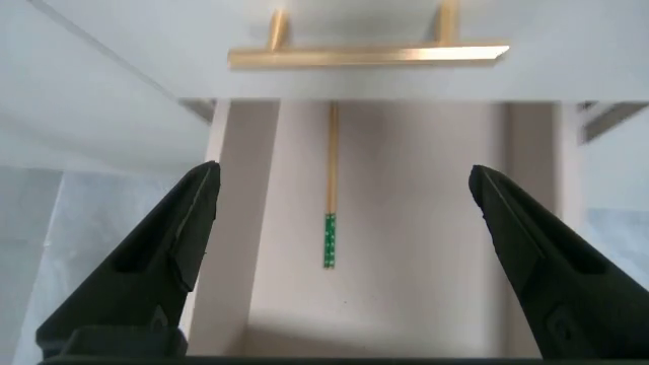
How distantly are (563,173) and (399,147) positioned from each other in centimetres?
20.4

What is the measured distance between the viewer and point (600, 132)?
327 mm

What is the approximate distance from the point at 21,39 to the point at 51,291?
3.575 feet

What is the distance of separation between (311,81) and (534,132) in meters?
0.26

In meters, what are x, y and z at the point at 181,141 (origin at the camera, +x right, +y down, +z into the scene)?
(-0.202, -0.058, 0.470)

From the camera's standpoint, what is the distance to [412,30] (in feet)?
0.67

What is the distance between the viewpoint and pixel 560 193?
304 millimetres

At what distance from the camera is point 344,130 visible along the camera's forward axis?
1.606ft

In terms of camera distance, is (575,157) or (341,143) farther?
(341,143)

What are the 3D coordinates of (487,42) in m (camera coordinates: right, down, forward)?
(0.103, -0.088, 0.206)

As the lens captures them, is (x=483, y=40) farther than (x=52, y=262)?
No

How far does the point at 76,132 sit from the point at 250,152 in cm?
28.0

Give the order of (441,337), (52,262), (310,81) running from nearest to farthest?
1. (310,81)
2. (441,337)
3. (52,262)

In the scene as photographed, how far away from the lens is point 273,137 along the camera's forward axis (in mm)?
489

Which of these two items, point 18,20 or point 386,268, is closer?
point 18,20

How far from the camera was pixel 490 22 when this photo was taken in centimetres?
19.1

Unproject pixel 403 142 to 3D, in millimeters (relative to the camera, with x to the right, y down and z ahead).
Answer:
(113, -57, 469)

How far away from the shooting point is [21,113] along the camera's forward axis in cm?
41.7

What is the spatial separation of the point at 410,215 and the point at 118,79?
367 mm

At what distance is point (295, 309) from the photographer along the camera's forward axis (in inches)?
17.97

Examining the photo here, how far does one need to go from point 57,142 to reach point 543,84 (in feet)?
2.27

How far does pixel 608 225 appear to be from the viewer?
2.328 feet

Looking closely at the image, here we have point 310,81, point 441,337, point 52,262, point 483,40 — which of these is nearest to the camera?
point 483,40
